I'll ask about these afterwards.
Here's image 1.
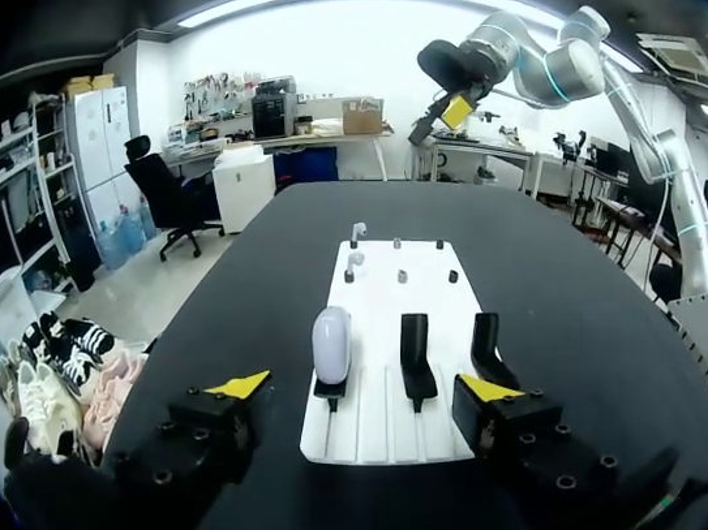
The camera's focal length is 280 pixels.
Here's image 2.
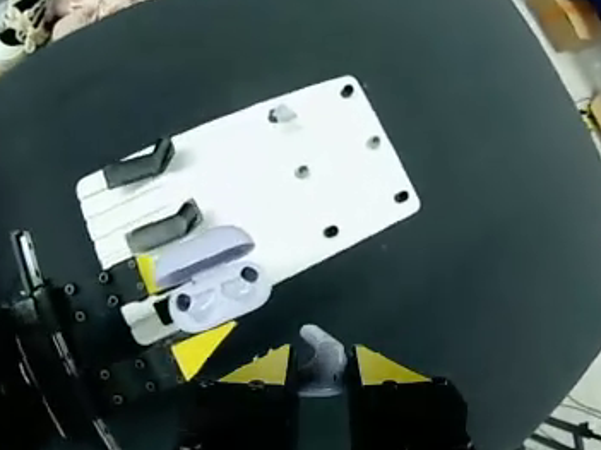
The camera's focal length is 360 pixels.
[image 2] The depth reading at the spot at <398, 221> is 0.35 m.
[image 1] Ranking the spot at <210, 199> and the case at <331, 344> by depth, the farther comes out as the spot at <210, 199>.
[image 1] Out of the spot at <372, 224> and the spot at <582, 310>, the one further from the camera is the spot at <372, 224>.
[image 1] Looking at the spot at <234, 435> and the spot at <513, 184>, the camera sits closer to the spot at <234, 435>.
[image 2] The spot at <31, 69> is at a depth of 0.30 m.
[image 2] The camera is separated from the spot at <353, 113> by 0.35 m.
